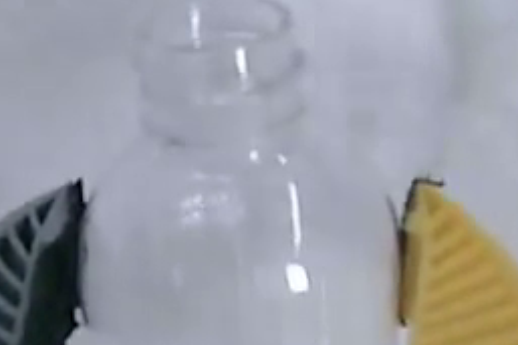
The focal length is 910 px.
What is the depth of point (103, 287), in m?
0.127
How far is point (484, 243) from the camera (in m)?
0.116
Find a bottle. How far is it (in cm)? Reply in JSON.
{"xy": [240, 263], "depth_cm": 13.1}
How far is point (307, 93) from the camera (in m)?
0.148
